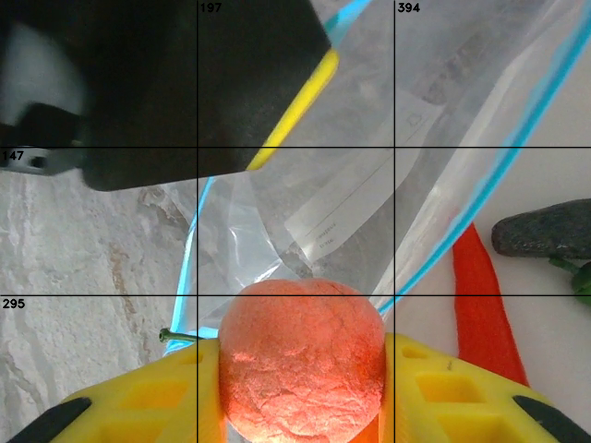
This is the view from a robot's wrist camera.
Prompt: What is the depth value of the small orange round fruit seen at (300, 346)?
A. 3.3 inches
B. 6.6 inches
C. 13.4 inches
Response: A.

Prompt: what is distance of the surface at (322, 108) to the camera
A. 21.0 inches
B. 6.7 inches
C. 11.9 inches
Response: C.

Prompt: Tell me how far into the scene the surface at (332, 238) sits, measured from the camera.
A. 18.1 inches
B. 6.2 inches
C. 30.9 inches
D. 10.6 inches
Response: D.

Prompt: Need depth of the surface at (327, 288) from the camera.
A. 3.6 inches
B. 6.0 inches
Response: A.

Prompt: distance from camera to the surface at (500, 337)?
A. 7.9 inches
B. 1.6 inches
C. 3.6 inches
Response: A.

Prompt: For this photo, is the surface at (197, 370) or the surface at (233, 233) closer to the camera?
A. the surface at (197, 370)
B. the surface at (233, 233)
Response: A.

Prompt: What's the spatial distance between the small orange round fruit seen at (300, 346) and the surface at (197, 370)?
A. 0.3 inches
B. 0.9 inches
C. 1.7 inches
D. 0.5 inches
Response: B.

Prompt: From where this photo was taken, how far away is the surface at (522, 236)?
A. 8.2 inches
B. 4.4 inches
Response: A.

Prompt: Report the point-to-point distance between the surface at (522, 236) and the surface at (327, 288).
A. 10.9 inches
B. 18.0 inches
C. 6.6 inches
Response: C.

